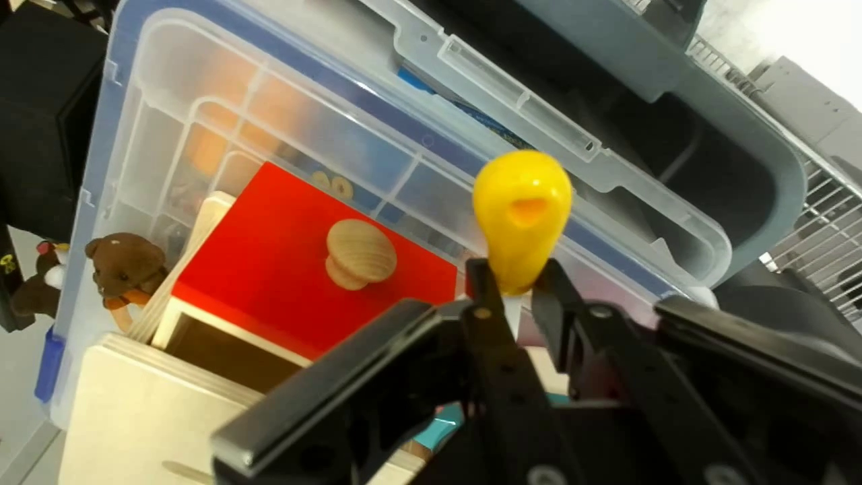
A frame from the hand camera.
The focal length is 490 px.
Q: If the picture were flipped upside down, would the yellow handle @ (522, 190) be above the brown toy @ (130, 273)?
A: no
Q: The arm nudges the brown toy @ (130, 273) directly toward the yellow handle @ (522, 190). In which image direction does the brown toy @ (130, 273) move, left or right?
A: right
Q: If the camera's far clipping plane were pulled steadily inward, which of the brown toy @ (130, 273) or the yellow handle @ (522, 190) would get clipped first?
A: the brown toy
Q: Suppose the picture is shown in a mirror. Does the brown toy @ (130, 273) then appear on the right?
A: yes
